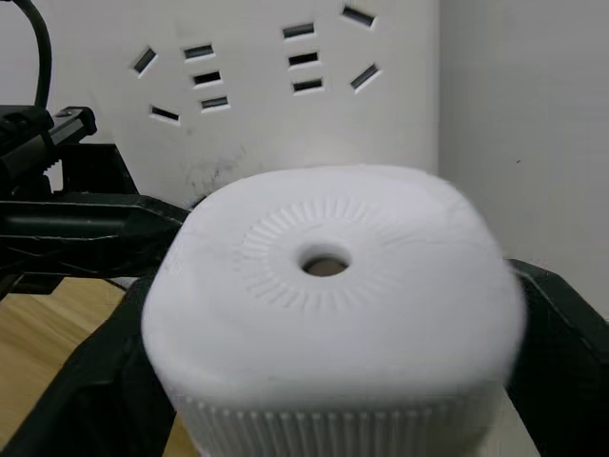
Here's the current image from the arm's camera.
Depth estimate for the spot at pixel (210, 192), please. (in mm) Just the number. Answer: 97
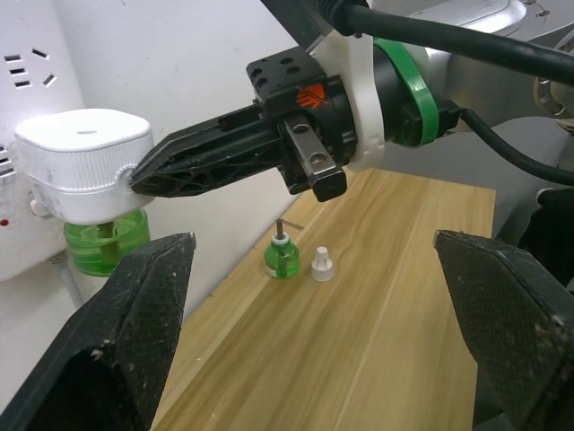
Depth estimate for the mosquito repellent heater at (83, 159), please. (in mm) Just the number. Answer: 157
